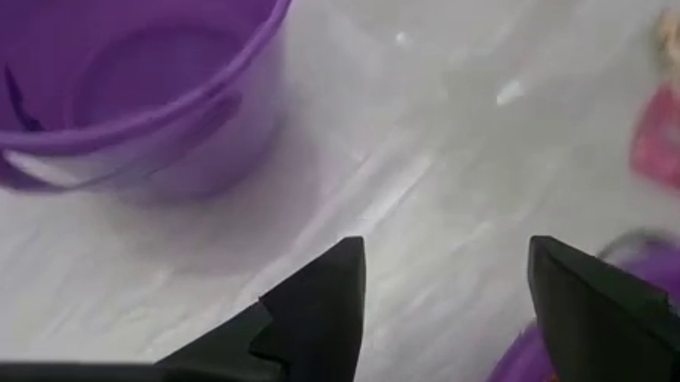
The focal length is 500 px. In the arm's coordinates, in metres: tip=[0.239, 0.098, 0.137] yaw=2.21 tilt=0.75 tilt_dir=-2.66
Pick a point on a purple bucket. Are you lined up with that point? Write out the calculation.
Purple bucket: pixel (96, 11)
Going straight down, the gripper lands at: (381, 331)
Error right in the image ~ -0.149 m
Error up in the image ~ 0.147 m
Image right, in the arm's axes = (cos(yaw), sin(yaw)) = (cos(2.21), sin(2.21)) = (-0.597, 0.803)
Image up, in the arm's axes = (-sin(yaw), cos(yaw)) = (-0.803, -0.597)
Move = error right * image right + error up * image up = -0.149 * (-0.597, 0.803) + 0.147 * (-0.803, -0.597) = (-0.029, -0.207) m
Goal = tip + move = (0.239, 0.098) + (-0.029, -0.207) = (0.210, -0.109) m
Distance to move = sqrt((-0.029)**2 + (-0.207)**2) = 0.209 m
Lined up (within 0.02 m)? 0.209 >= 0.02, so no
